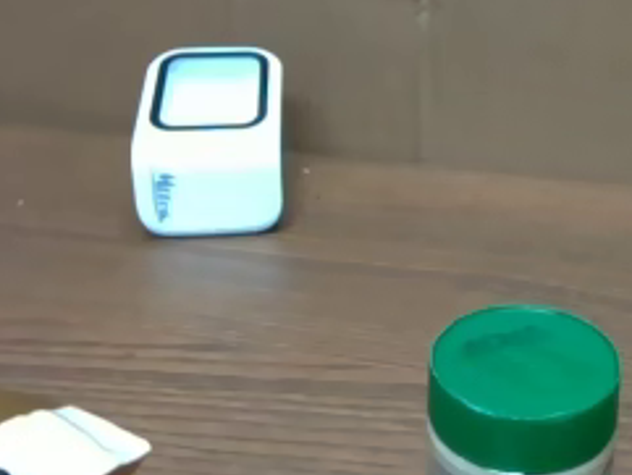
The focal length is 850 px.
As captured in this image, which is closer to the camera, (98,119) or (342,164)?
(342,164)

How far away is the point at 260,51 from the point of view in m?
0.606

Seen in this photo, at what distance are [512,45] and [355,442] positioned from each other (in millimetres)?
328

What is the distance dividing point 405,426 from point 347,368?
5.3cm

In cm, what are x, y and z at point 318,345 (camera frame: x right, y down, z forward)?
(0.4, 5.5, 44.8)

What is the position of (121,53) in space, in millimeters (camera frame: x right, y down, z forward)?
(-149, -147, 713)

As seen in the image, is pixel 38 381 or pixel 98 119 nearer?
pixel 38 381

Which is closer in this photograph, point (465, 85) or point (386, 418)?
point (386, 418)

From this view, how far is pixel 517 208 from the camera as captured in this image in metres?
0.576

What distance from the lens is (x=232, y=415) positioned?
404 millimetres

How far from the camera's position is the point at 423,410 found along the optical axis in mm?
395

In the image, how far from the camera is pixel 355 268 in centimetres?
51.6

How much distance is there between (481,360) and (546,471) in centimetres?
4.2

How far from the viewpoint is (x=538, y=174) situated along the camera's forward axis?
0.621 m

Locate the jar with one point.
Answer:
[523,452]

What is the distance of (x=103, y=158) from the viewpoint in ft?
2.259

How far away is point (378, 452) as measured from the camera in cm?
37.3

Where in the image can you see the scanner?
(211, 140)

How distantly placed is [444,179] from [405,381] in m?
0.243
